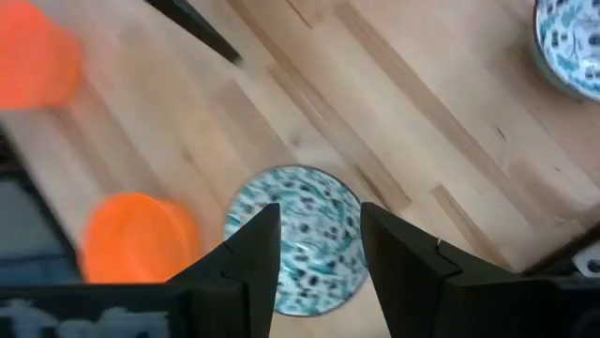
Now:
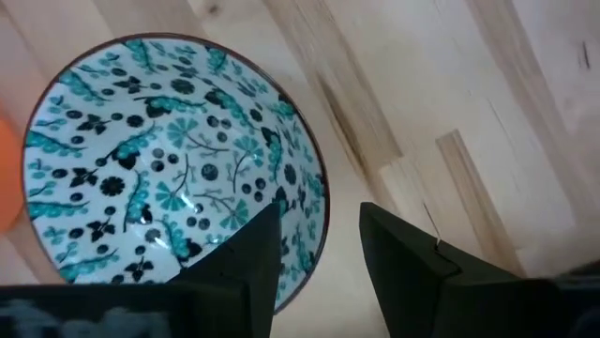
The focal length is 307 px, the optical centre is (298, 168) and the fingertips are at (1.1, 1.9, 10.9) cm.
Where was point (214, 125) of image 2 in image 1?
[304, 201]
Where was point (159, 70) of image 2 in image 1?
[277, 179]
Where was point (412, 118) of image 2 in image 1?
[413, 180]
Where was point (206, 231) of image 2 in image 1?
[307, 263]
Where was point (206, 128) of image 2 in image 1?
[300, 203]
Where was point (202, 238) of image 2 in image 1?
[305, 267]
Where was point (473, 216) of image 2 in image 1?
[465, 233]
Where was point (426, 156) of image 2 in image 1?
[426, 200]
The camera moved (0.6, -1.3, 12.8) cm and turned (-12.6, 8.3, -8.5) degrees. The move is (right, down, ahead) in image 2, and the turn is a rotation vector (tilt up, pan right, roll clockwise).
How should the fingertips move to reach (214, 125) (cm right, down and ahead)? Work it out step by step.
Match in image 1: (304, 201)
Lens distortion: small
With the camera's turn undone = (304, 201) rotated by (12.6, -8.3, 8.5) degrees = (259, 131)
Parallax in x = 259 - 214 = 45 px
Pixels from centre = 259 - 298 = -39 px
Depth = (focal length × move right - pixels from centre × move ahead) / parallax = (307 × 0.6 - (-39) × 12.8) / 45 = (184.2 - (-499.2)) / 45 = 683.4 / 45 = 15.2 cm
Right of the camera = (x - centre x) × depth / focal length = (214 - 298) × 15.2 / 307 = -4.2 cm
Down from the camera = (y - centre y) × depth / focal length = (125 - 168) × 15.2 / 307 = -2.1 cm
Offset = (right, down, depth) - fingertips = (-4.2, -2.1, 15.2) - (1.1, 1.9, 10.9) = (-5.3, -4.0, 4.3) cm
Between the fingers? no
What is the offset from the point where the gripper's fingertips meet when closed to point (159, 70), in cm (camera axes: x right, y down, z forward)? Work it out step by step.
Match in image 1: (277, 179)
Lens distortion: small
With the camera's turn undone = (277, 179) rotated by (12.6, -8.3, 8.5) degrees = (234, 104)
Parallax in x = 234 - 159 = 75 px
Pixels from centre = 234 - 298 = -64 px
Depth = (focal length × move right - pixels from centre × move ahead) / parallax = (307 × 0.6 - (-64) × 12.8) / 75 = (184.2 - (-819.2)) / 75 = 1003.4 / 75 = 13.4 cm
Right of the camera = (x - centre x) × depth / focal length = (159 - 298) × 13.4 / 307 = -6.1 cm
Down from the camera = (y - centre y) × depth / focal length = (70 - 168) × 13.4 / 307 = -4.3 cm
Offset = (right, down, depth) - fingertips = (-6.1, -4.3, 13.4) - (1.1, 1.9, 10.9) = (-7.2, -6.2, 2.5) cm
Between the fingers? no
